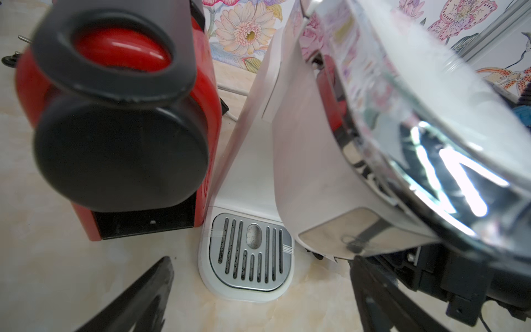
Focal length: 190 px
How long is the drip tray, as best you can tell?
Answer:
9.8 centimeters
